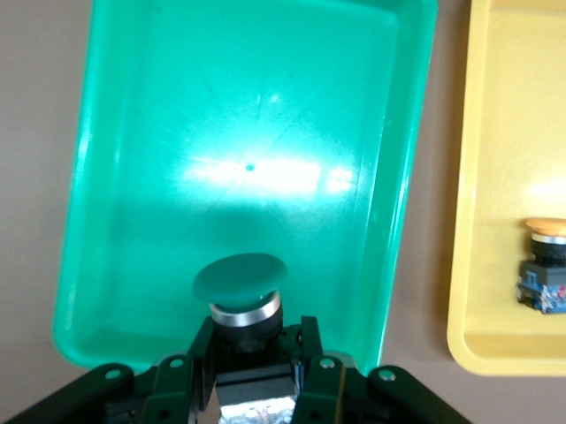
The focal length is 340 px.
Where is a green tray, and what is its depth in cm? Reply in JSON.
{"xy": [250, 125], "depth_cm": 27.8}
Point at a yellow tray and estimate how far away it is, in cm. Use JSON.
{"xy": [514, 140], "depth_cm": 29.7}
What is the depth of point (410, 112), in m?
0.266
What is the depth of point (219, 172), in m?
0.277
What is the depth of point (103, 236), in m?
0.268
